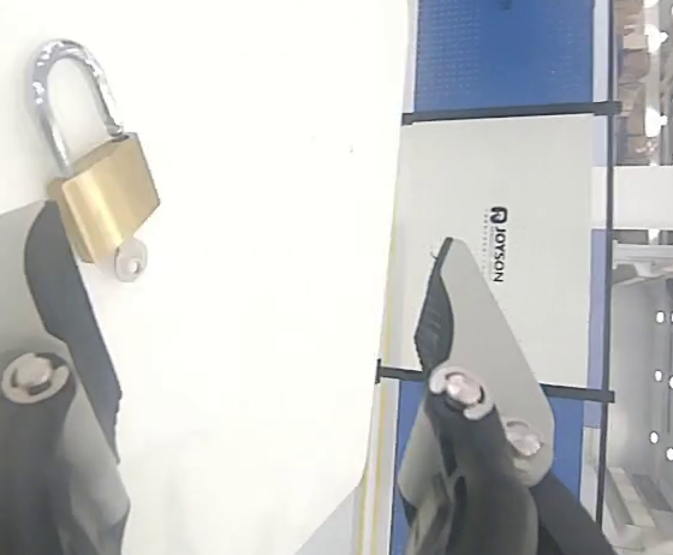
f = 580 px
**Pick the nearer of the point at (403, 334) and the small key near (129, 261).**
The small key near (129, 261)

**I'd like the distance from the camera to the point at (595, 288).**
300 cm

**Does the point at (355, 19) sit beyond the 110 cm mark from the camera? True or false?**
False

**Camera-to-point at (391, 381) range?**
332 cm

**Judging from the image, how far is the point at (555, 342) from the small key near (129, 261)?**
308 cm

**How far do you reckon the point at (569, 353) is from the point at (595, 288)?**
35 cm

